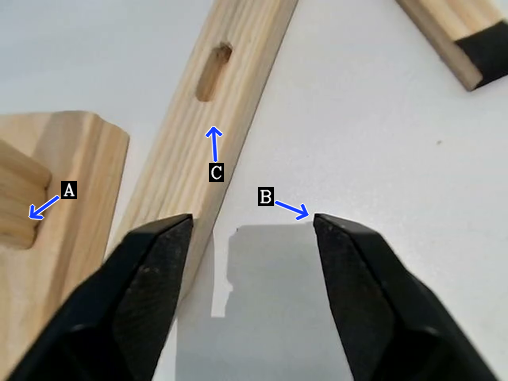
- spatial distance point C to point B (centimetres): 6.5
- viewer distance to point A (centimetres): 12.5
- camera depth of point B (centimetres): 11.7
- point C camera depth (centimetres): 12.4
